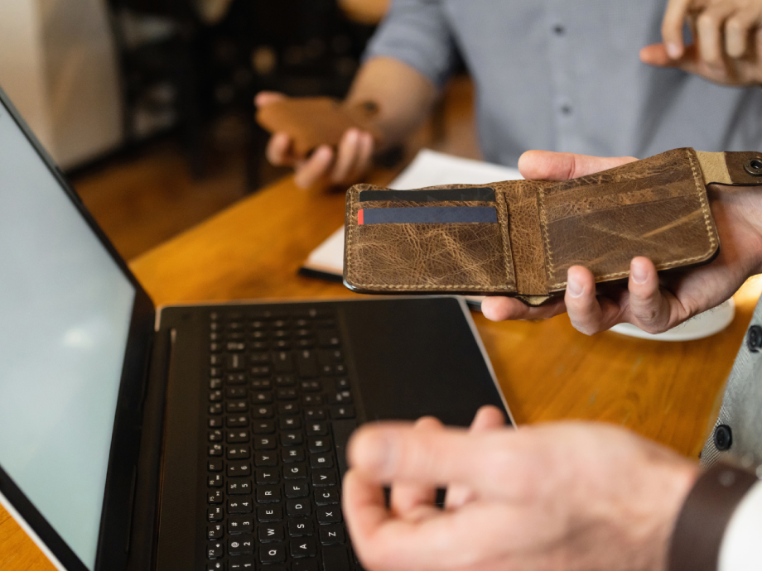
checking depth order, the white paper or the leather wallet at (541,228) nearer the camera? the leather wallet
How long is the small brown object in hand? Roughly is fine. 0.10 metres
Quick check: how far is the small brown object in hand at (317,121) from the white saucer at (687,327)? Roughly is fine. 0.35 metres
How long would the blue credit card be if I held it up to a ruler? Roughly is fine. 0.08 metres
